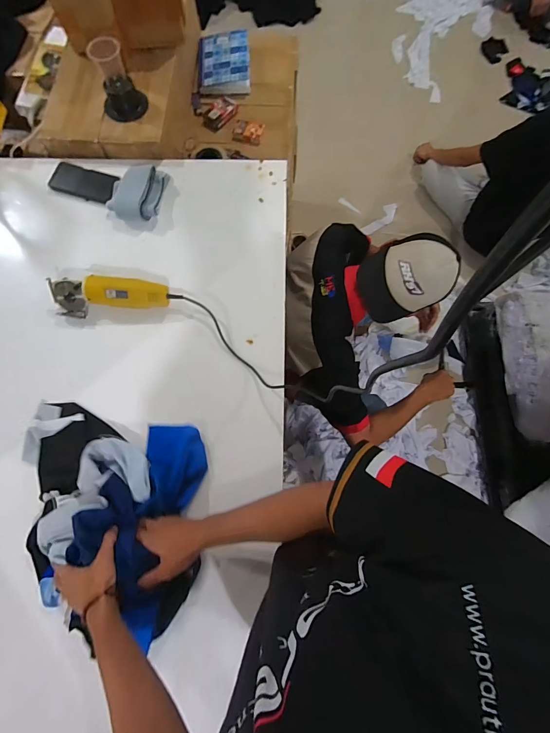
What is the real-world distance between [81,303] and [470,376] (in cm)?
154.4

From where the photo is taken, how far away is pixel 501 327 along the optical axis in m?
1.41

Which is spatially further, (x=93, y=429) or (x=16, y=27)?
(x=16, y=27)

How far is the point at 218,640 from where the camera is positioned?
23.27 inches

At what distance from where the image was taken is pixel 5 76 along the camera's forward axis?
1.02 m

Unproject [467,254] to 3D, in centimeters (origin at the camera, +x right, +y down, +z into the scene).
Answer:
(94.3, -54.9, 166.3)

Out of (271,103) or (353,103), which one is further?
(353,103)

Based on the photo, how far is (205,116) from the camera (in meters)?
1.00

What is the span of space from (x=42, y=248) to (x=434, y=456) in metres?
1.51

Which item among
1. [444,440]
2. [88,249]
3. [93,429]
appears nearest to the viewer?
[93,429]

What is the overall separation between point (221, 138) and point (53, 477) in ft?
3.20

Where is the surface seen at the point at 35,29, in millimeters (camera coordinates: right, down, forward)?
(-732, -1031, 1039)

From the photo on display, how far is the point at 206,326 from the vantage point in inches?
29.17

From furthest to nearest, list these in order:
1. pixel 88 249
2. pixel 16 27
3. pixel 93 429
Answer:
pixel 16 27, pixel 88 249, pixel 93 429

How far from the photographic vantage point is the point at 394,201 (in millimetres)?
1798

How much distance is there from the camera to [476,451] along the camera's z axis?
4.528 feet

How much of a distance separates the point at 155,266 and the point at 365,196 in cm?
149.1

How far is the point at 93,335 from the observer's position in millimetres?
748

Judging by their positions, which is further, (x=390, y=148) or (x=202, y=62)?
(x=390, y=148)

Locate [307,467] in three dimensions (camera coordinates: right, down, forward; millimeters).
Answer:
(131, 404, 1357)

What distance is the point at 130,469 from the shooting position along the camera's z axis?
0.63m

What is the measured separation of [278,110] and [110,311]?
0.79 meters

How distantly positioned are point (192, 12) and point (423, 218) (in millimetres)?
1277
